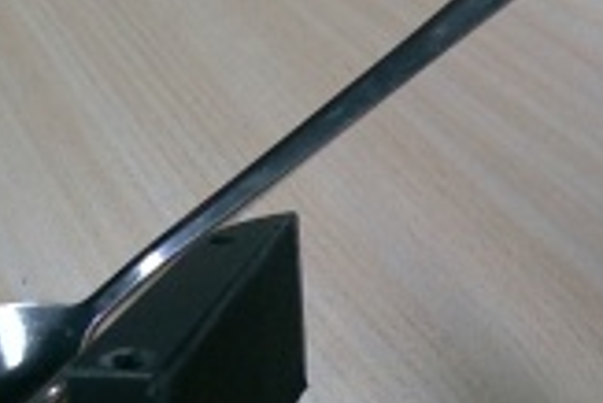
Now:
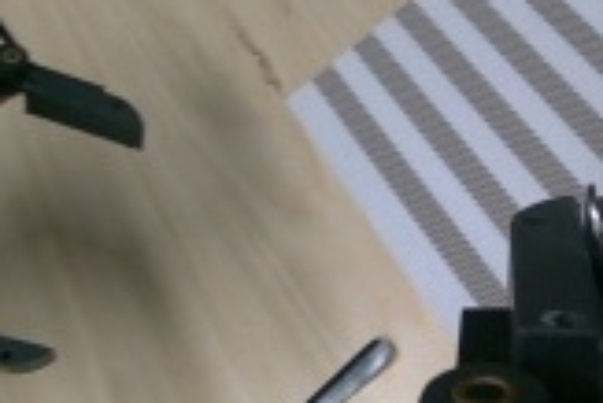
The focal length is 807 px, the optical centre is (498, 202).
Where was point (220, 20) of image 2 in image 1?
out of view
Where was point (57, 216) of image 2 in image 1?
out of view
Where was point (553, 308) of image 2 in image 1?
on the gripper
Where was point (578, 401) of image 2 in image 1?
on the gripper
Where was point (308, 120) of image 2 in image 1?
out of view
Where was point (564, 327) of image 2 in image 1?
on the gripper
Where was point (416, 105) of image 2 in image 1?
out of view
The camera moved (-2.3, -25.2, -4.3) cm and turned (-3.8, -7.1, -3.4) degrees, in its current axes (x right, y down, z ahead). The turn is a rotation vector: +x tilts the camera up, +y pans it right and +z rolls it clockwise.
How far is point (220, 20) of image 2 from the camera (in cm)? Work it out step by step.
Match in image 1: out of view, so can't triangulate
Depth: about 38.3 cm
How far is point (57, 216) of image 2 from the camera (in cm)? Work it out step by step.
Match in image 1: out of view, so can't triangulate
Depth: about 36.7 cm
